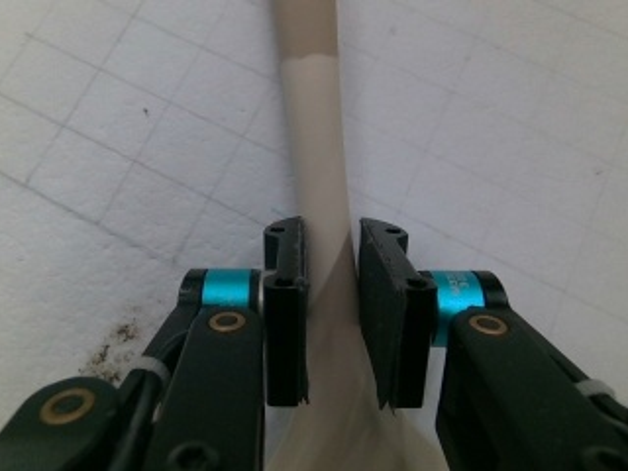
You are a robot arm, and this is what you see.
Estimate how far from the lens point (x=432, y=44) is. 127 mm
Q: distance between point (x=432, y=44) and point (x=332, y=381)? 100 mm
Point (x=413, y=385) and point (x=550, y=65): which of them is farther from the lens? point (x=550, y=65)
